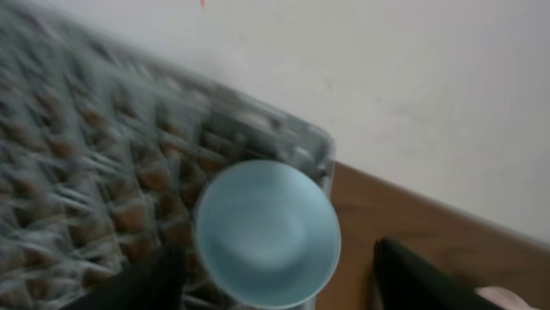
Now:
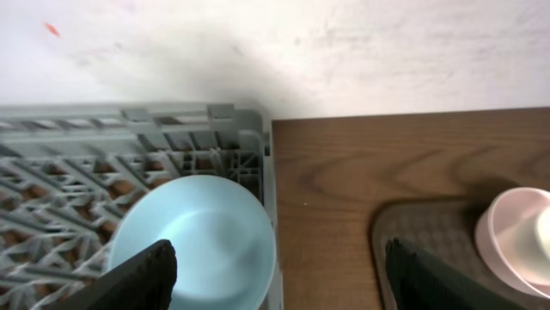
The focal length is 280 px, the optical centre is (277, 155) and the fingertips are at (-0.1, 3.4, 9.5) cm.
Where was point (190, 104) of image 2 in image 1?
[274, 108]
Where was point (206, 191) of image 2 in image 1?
[285, 183]
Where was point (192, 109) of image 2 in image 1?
[275, 113]
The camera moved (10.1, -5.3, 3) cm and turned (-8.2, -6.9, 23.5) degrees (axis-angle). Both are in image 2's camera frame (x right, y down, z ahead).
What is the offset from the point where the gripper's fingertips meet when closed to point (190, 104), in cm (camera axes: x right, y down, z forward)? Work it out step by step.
Match in image 1: (274, 108)
Lens distortion: small
Corrected for the turn = (274, 108) rotated by (8.2, 6.9, -23.5) degrees = (280, 65)
Parallax in x = 280 - 190 = 90 px
Pixels from centre = 280 - 277 = 3 px
Depth = (focal length * move right - pixels from centre * move ahead) / parallax = (280 * 10.1 - 3 * 3) / 90 = (2828 - 9) / 90 = 2819 / 90 = 31.3 cm
Right of the camera = (x - centre x) * depth / focal length = (190 - 277) * 31.3 / 280 = -9.7 cm
Down from the camera = (y - centre y) * depth / focal length = (104 - 155) * 31.3 / 280 = -5.7 cm
Offset = (right, down, depth) - fingertips = (-9.7, -5.7, 31.3) - (-0.1, 3.4, 9.5) = (-9.6, -9.1, 21.8) cm
Between the fingers? no
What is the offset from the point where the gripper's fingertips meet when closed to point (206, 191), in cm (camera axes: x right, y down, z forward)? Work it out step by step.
Match in image 1: (285, 183)
Lens distortion: small
Corrected for the turn = (285, 183) rotated by (8.2, 6.9, -23.5) degrees = (321, 132)
Parallax in x = 321 - 206 = 115 px
Pixels from centre = 321 - 277 = 44 px
Depth = (focal length * move right - pixels from centre * move ahead) / parallax = (280 * 10.1 - 44 * 3) / 115 = (2828 - 132) / 115 = 2696 / 115 = 23.4 cm
Right of the camera = (x - centre x) * depth / focal length = (206 - 277) * 23.4 / 280 = -5.9 cm
Down from the camera = (y - centre y) * depth / focal length = (191 - 155) * 23.4 / 280 = 3.0 cm
Offset = (right, down, depth) - fingertips = (-5.9, 3.0, 23.4) - (-0.1, 3.4, 9.5) = (-5.8, -0.4, 13.9) cm
Between the fingers? no
